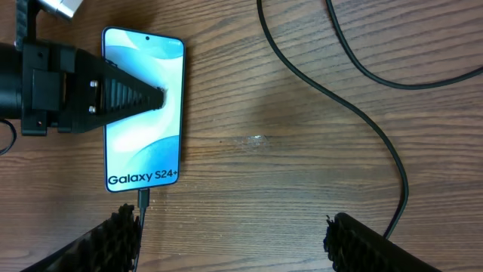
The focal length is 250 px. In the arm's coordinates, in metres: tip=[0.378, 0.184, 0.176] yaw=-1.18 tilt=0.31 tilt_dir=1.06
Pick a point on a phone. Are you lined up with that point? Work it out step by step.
Phone: at (141, 137)
Where the gripper would land: (272, 136)
Error right in the picture ~ -0.121 m
Error up in the picture ~ 0.005 m
Picture right, in the arm's axes = (cos(yaw), sin(yaw)) = (cos(-1.18), sin(-1.18)) = (0.381, -0.925)
Picture up, in the arm's axes = (-sin(yaw), cos(yaw)) = (0.925, 0.381)
Move = error right * picture right + error up * picture up = -0.121 * (0.381, -0.925) + 0.005 * (0.925, 0.381) = (-0.041, 0.114) m
New position = tip + move = (0.378, 0.184) + (-0.041, 0.114) = (0.337, 0.298) m
Distance to move = sqrt((-0.041)**2 + 0.114**2) = 0.121 m
Lined up (within 0.02 m)? 0.121 >= 0.02, so no
